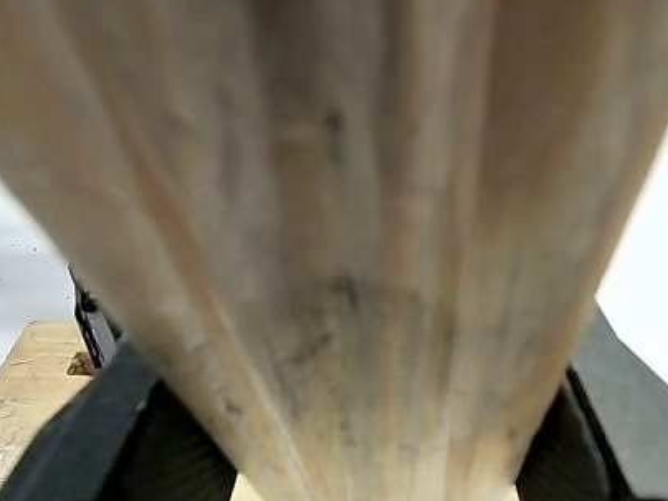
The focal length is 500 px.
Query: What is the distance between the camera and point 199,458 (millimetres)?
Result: Roughly 67 millimetres.
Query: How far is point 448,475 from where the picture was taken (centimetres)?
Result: Roughly 6.6 centimetres.
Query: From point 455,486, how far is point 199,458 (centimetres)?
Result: Roughly 3.5 centimetres.
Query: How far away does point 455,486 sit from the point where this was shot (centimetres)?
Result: Roughly 6.8 centimetres.
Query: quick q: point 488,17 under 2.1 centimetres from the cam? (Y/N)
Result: N.
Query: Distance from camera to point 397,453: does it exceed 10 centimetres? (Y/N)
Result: N.
